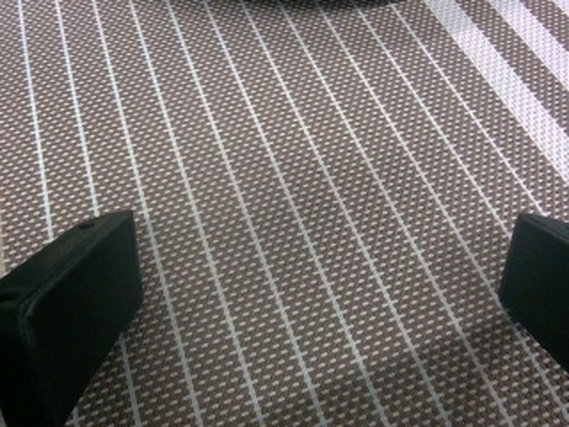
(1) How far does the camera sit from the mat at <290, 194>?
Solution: approx. 10.9cm
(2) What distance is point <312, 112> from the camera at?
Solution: approx. 12.1cm
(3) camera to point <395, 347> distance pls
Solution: approx. 9.2cm
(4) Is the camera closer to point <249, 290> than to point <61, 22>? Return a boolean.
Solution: true
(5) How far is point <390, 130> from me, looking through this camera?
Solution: approx. 11.8cm
